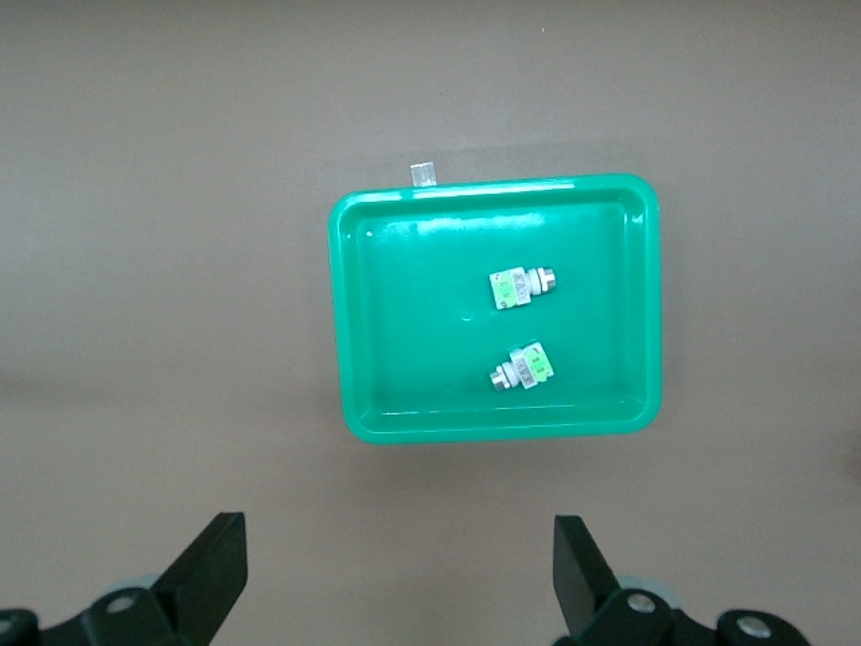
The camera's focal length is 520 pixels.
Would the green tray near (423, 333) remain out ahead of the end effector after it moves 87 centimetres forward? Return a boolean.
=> False
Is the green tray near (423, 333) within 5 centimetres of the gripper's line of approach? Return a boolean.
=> True
